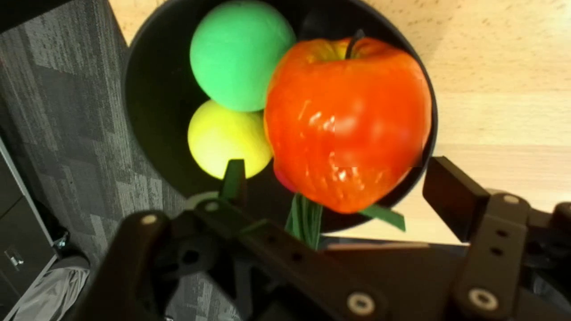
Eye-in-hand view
| the glossy red apple located at (348,120) depth value (inches) | 4.9 |
| the spot at pixel (365,267) depth value (inches) | 3.4 |
| the spot at pixel (451,43) depth value (inches) | 7.7 |
| the spot at pixel (60,48) depth value (inches) | 43.4 |
| the spot at pixel (547,199) depth value (inches) | 9.7 |
| the spot at pixel (493,277) depth value (inches) | 2.9 |
| the glossy red apple located at (348,120) distance from the spot at pixel (364,102) (inches) | 0.4 |
